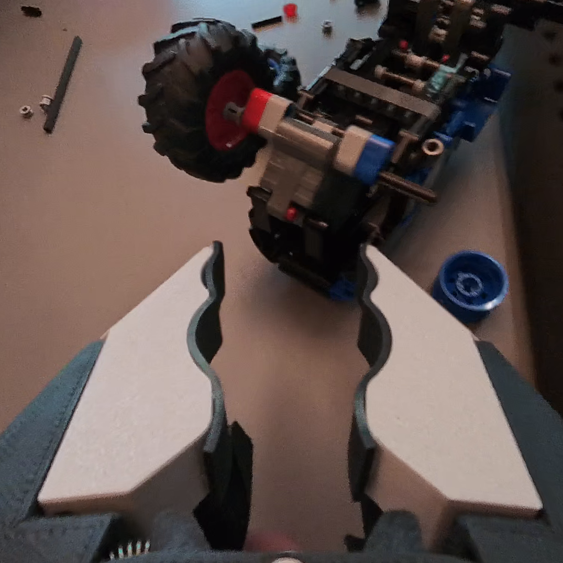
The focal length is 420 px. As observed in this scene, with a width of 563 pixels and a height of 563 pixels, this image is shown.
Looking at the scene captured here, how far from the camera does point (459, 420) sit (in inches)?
2.85

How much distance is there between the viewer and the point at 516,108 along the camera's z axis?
0.240 meters

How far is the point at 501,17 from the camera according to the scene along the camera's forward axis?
0.626ft

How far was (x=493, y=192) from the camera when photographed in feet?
0.771

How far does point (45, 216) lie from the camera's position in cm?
26.7

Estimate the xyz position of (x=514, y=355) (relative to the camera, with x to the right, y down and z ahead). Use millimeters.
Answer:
(110, 35, 194)

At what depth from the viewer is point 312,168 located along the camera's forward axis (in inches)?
6.12

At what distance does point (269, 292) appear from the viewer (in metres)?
0.225

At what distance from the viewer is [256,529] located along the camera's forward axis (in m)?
0.176

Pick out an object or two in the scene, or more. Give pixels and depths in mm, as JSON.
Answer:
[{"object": "red hub", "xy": [223, 129], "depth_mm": 160}, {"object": "loose blue wheel hub", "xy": [471, 285], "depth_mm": 202}, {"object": "grey counter", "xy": [114, 227], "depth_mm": 257}]
